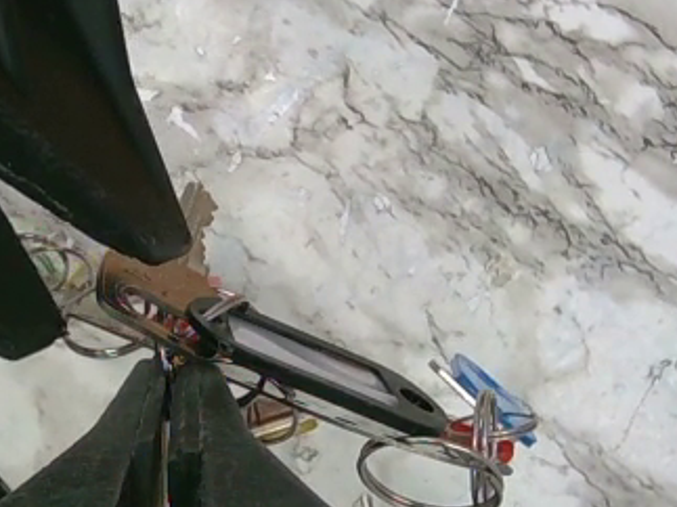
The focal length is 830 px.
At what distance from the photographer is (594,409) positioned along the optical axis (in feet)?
1.174

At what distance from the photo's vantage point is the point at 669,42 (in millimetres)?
368

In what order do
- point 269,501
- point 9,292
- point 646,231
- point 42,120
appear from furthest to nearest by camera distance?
point 646,231 → point 9,292 → point 42,120 → point 269,501

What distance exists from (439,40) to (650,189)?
0.108 meters

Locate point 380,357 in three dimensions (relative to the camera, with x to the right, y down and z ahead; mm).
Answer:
(17, 45, 362)

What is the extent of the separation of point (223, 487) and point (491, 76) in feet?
1.019

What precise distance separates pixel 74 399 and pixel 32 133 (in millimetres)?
281

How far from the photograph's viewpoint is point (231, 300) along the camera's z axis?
143 millimetres

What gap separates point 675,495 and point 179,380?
0.289 meters

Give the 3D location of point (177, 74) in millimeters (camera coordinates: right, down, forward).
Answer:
(-74, -82, 374)

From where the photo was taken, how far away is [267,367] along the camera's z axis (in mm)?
139

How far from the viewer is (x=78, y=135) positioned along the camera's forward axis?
0.118 metres

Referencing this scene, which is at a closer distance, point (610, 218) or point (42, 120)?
point (42, 120)

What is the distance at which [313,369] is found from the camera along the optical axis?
14.2 centimetres

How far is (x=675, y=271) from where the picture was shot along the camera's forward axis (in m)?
0.361

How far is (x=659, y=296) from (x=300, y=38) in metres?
0.187

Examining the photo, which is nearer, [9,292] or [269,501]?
[269,501]

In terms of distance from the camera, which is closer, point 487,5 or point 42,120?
point 42,120

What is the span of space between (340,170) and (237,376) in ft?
0.767

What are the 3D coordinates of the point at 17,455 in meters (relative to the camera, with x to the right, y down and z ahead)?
(-0.148, 0.094, 0.363)

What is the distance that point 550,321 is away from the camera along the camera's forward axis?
1.185 feet

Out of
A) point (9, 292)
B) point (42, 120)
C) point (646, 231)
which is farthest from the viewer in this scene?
point (646, 231)

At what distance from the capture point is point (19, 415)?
36.5cm
